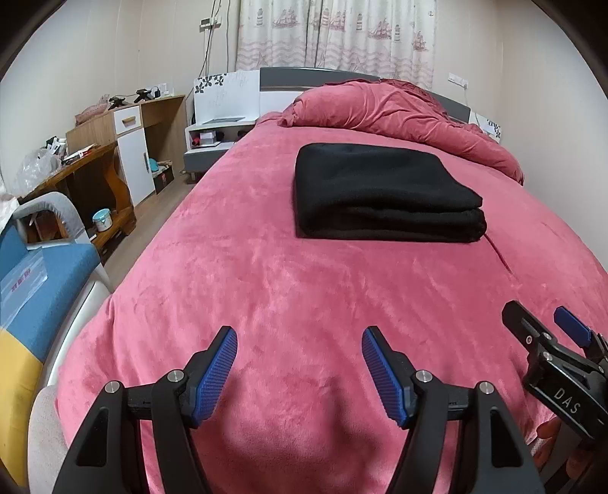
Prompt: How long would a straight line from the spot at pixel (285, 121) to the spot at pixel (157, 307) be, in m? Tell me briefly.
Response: distance from the spot at pixel (285, 121) to the spot at pixel (157, 307) is roughly 1.100 m

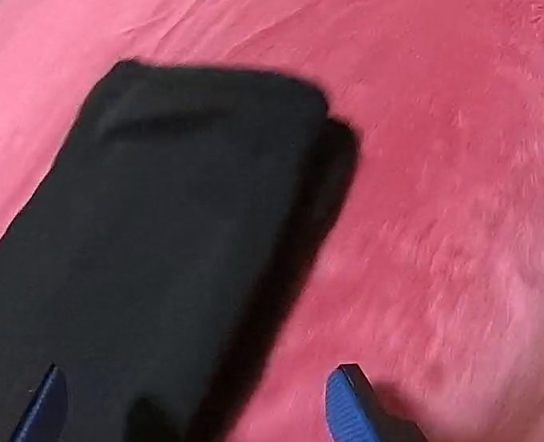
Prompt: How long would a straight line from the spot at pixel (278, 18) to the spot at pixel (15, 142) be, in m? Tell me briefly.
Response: distance from the spot at pixel (278, 18) to the spot at pixel (15, 142) is roughly 0.246 m

